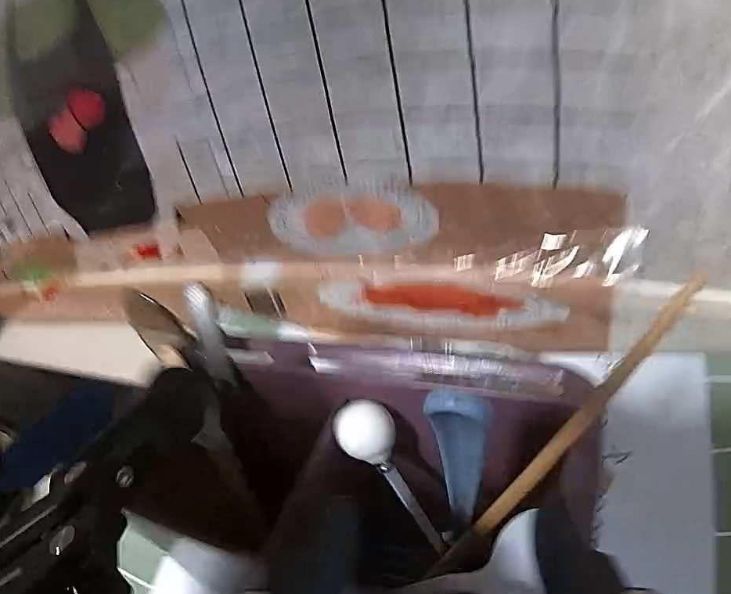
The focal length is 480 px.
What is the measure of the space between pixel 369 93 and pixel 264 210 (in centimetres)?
11.6

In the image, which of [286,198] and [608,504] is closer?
[608,504]

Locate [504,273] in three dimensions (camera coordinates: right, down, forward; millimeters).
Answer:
(82, -15, 281)

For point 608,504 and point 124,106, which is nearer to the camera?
point 608,504

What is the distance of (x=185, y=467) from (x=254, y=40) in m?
0.228

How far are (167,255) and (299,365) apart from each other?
0.840 feet

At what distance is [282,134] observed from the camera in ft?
0.927

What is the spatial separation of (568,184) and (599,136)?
0.108ft

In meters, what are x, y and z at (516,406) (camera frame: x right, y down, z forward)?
(0.050, 0.036, 0.153)

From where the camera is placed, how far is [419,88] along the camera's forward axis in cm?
23.7

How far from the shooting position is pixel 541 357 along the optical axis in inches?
11.64

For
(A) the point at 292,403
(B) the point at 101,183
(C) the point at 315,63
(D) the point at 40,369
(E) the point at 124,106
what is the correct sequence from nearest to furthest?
(A) the point at 292,403
(C) the point at 315,63
(E) the point at 124,106
(B) the point at 101,183
(D) the point at 40,369

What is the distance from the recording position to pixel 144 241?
0.392 m

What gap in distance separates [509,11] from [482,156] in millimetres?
83

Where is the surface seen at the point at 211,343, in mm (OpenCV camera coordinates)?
(-67, 18, 202)

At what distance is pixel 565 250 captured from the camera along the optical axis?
0.258m

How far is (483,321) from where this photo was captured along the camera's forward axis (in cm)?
29.9

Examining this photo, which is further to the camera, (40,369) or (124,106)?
(40,369)

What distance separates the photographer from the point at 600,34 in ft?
0.600

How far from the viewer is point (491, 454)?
0.547ft

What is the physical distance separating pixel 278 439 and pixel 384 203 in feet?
0.499

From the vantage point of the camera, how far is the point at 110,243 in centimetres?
41.2

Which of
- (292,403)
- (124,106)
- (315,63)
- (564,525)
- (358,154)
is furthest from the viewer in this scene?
(124,106)
